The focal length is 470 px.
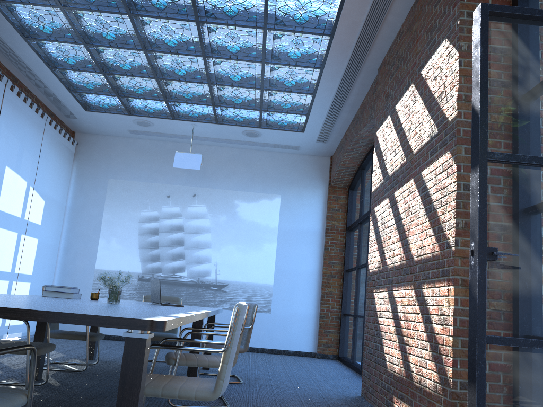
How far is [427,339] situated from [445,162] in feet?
4.34

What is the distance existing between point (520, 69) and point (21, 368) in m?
5.44

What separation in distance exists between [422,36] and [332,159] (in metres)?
5.25

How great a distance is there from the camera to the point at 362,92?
6685 mm

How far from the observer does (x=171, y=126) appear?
8.69 m

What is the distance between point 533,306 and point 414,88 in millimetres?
2827

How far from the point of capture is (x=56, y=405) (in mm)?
3703

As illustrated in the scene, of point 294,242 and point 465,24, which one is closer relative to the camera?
point 465,24

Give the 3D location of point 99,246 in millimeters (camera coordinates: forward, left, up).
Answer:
(9152, 3352, -466)

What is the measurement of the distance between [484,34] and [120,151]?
27.3 ft

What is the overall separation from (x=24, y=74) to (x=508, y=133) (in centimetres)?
711

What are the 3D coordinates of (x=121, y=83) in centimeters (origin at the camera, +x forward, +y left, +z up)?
(713, 228, 210)

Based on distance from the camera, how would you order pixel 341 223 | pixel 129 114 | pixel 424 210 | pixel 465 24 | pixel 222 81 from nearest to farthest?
pixel 465 24
pixel 424 210
pixel 222 81
pixel 129 114
pixel 341 223

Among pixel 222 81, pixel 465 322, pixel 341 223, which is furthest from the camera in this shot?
pixel 341 223

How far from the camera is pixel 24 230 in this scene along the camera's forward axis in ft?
25.1

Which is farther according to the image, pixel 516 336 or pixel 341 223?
pixel 341 223

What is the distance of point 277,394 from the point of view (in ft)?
16.3

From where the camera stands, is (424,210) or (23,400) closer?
(23,400)

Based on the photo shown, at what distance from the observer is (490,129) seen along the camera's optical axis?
2.22m

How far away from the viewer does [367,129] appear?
6834 mm

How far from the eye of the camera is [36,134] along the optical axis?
25.5 ft

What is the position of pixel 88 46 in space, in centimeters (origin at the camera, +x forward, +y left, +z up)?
(611, 237, 229)

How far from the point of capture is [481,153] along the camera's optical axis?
84.8 inches
